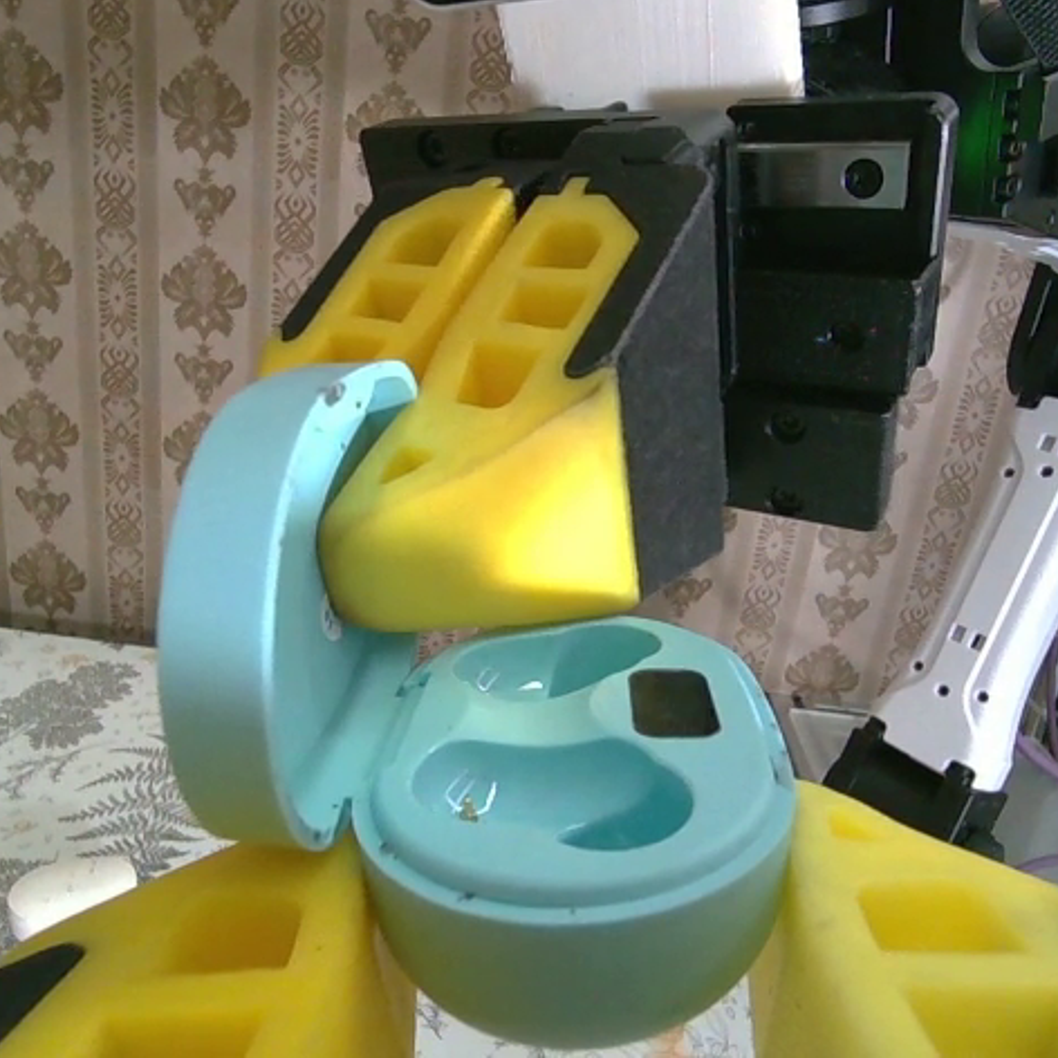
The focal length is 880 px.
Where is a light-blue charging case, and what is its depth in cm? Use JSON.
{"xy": [565, 799], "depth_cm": 8.0}
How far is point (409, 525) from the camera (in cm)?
9.0
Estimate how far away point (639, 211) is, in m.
0.113
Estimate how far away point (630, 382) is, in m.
0.102
